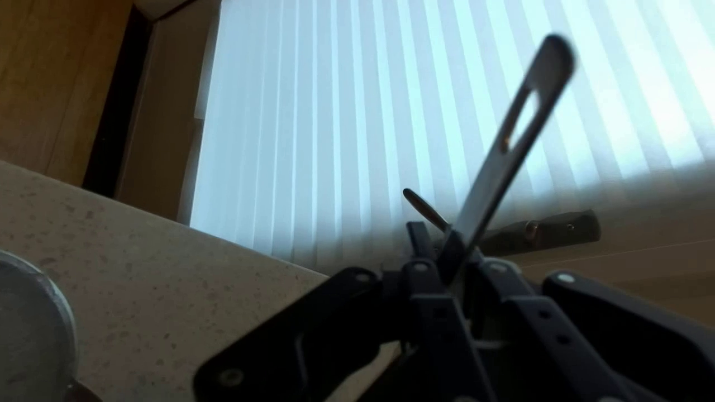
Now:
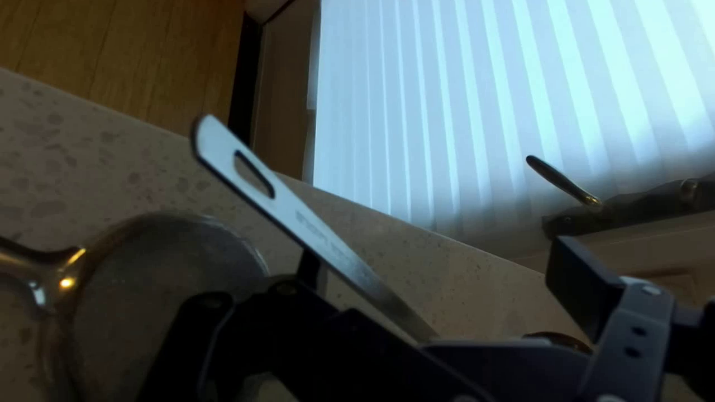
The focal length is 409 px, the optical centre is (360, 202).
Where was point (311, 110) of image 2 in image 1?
[199, 120]
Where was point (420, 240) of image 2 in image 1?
[276, 272]
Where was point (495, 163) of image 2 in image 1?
[376, 193]
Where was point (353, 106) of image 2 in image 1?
[244, 121]
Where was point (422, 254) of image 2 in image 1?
[277, 287]
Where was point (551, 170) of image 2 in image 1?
[423, 203]
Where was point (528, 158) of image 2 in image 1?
[405, 191]
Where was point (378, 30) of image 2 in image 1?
[276, 49]
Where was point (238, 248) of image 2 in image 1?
[27, 284]
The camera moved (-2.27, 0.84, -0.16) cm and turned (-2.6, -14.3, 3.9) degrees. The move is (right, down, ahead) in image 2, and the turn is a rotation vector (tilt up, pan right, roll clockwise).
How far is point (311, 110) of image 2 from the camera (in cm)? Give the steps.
In image 1: (199, 120)
Lens distortion: small
Without the rotation = (199, 120) rotated by (2.6, 14.3, -3.9) degrees = (302, 114)
Parallax in x = 302 - 311 = -9 px, too small to triangulate
Depth by eye ≈ 104.5 cm
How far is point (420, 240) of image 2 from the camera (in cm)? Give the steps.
In image 1: (276, 272)
Lens distortion: small
Without the rotation = (276, 272) rotated by (2.6, 14.3, -3.9) degrees = (384, 254)
Parallax in x = 384 - 420 = -36 px
Pixels from centre = 384 - 360 = 24 px
Depth = (focal length × move right - pixels from centre × move ahead) / parallax = (409 × (-2.27) - 24 × (-0.16)) / (-36) = (-928.43 - (-3.84)) / (-36) = -924.59 / (-36) = 25.7 cm
